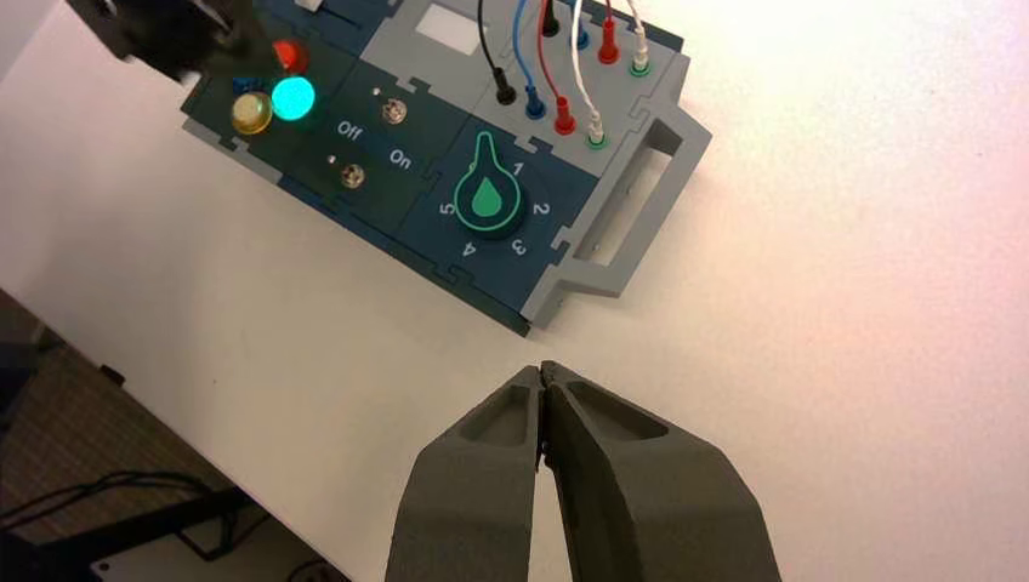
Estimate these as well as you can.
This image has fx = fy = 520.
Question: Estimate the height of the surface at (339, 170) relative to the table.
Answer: 0.09 m

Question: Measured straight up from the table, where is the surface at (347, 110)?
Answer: 0.09 m

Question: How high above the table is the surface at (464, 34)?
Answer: 0.09 m

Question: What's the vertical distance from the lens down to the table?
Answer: 0.40 m

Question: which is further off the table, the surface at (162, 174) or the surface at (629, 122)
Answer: The surface at (629, 122)

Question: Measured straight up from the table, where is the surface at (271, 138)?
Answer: 0.09 m

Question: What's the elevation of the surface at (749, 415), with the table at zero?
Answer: 0.00 m

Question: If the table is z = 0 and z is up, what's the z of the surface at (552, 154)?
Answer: 0.09 m

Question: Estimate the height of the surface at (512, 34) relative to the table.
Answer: 0.09 m

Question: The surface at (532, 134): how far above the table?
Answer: 0.09 m

